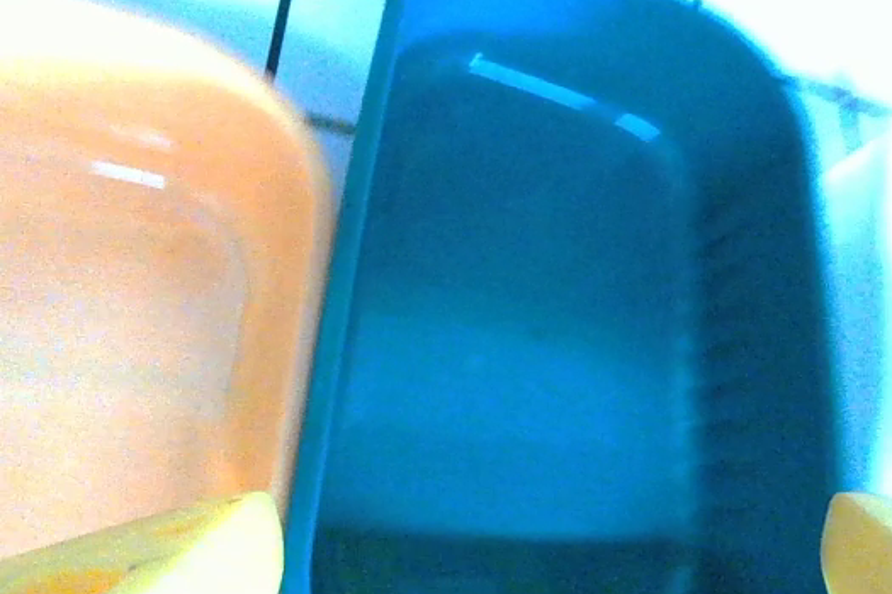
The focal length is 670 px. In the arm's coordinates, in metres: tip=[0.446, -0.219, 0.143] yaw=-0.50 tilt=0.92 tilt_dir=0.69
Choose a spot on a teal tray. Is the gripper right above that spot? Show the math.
Teal tray: pixel (561, 296)
Where the gripper would land: (358, 533)
Error right in the picture ≈ 0.068 m
Error up in the picture ≈ 0.088 m
Picture right, in the arm's axes = (cos(yaw), sin(yaw)) = (cos(-0.50), sin(-0.50)) = (0.878, -0.479)
Picture up, in the arm's axes = (-sin(yaw), cos(yaw)) = (0.479, 0.878)
Move = error right × picture right + error up × picture up = 0.068 × (0.878, -0.479) + 0.088 × (0.479, 0.878) = (0.102, 0.045) m
New position = tip + move = (0.446, -0.219) + (0.102, 0.045) = (0.548, -0.174) m
Distance to move = √(0.102² + 0.045²) = 0.111 m
Lined up (within 0.02 m)? 0.111 ≥ 0.02, so no
